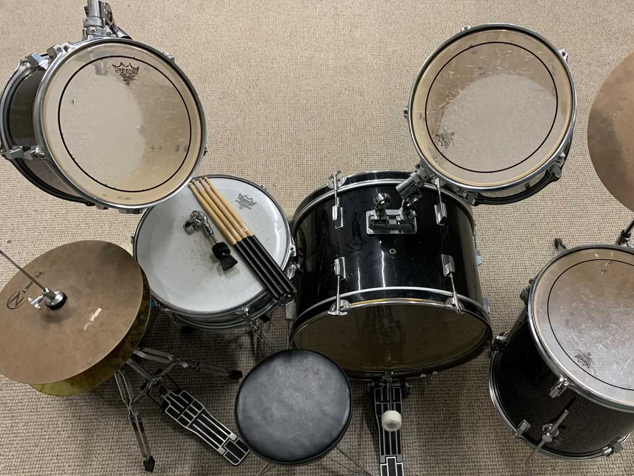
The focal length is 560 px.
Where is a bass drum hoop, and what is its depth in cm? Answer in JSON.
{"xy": [401, 301], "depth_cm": 123.2}
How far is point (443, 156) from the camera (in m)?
1.237
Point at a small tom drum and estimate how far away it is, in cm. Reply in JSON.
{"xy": [494, 113], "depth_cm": 123.8}
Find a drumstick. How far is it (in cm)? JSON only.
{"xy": [251, 238], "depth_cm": 139.0}
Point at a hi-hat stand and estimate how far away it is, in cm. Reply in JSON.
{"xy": [176, 404], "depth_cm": 158.5}
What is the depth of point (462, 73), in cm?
121.7
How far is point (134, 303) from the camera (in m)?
1.199
